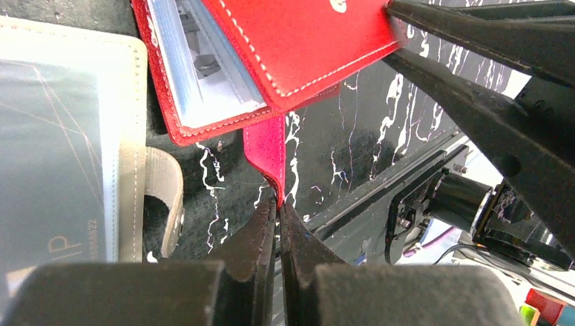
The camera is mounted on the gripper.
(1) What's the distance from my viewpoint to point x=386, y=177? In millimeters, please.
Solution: About 316 mm from the camera.
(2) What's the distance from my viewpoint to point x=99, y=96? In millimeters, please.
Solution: About 107 mm from the camera.
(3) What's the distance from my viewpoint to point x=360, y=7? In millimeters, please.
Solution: About 129 mm from the camera.
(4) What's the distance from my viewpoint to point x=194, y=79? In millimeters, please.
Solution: About 120 mm from the camera.
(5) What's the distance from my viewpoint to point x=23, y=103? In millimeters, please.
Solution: About 94 mm from the camera.
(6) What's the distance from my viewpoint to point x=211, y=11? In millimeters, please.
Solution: About 89 mm from the camera.
